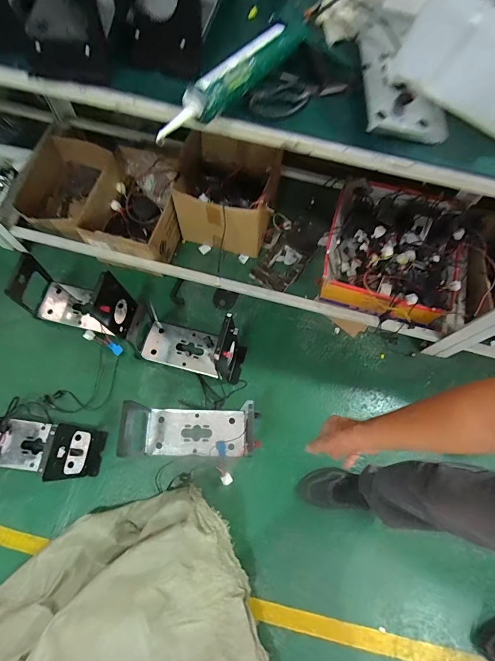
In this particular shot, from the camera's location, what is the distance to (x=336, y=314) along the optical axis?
45.42 inches

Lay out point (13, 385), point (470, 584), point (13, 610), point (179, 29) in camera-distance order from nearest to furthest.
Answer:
1. point (179, 29)
2. point (13, 610)
3. point (470, 584)
4. point (13, 385)

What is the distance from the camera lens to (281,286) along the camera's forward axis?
129.4 cm

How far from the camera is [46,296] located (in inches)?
47.23

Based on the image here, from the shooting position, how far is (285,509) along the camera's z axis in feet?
3.526

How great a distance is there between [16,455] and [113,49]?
1070 millimetres

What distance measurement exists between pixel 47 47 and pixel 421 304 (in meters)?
1.089

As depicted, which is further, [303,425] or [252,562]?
[303,425]

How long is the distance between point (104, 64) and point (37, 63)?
108 millimetres

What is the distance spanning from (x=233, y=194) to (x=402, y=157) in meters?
0.728

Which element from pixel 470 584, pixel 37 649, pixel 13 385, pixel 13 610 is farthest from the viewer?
pixel 13 385

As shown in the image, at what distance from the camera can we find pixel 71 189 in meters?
1.309

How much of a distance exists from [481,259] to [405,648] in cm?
117.3

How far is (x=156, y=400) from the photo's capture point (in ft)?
3.763

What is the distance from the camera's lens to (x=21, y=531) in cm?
103.2

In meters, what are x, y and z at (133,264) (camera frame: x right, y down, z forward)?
(-0.388, -0.224, 1.193)

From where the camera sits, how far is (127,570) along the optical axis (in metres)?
0.899

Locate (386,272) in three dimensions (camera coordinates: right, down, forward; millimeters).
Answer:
(454, -188, 1143)

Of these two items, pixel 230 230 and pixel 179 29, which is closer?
pixel 179 29

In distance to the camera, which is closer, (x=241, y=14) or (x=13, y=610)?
(x=241, y=14)

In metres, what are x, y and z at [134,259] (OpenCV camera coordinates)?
(-0.376, -0.236, 1.169)

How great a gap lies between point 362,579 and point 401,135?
1151 mm

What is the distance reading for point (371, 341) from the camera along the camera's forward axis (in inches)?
49.76
